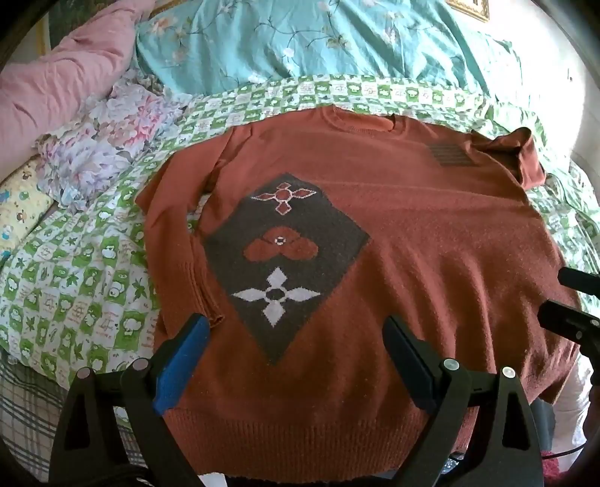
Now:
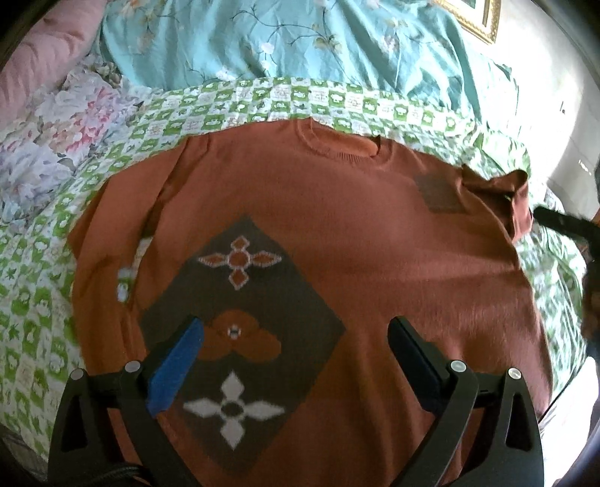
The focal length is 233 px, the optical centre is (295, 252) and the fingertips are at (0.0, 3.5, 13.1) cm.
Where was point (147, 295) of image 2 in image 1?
[210, 224]
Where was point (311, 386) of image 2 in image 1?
[343, 275]
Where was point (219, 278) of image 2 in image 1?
[268, 208]
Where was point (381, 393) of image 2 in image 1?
[403, 282]
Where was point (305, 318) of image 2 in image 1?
[337, 230]
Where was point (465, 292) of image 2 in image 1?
[477, 219]
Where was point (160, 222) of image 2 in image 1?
[218, 181]
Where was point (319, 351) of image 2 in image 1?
[349, 251]
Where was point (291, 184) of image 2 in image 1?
[322, 152]
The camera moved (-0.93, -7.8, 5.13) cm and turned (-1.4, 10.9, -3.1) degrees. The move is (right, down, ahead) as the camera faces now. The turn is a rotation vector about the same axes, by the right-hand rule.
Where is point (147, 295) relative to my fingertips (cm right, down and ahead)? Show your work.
Match in image 1: (210, 224)
Lens distortion: too large to triangulate
Depth by eye ≈ 16.8 cm
Right of the camera ≈ -12.7 cm
Down from the camera ≈ 3.6 cm
From the fingertips = (right, down, depth) - fingertips = (-12.7, 3.6, 16.8) - (0.0, 3.5, 13.1) = (-12.7, 0.1, 3.7) cm
Between the fingers? no
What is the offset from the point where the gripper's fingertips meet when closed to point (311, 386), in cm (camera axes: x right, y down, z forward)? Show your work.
Match in image 1: (343, 275)
Lens distortion: too large to triangulate
Depth by eye ≈ 14.3 cm
Right of the camera ≈ 1.1 cm
Down from the camera ≈ 9.4 cm
From the fingertips = (right, down, depth) - fingertips = (1.1, 9.4, 14.3) - (0.0, 3.5, 13.1) = (1.1, 5.9, 1.2) cm
Between the fingers? no
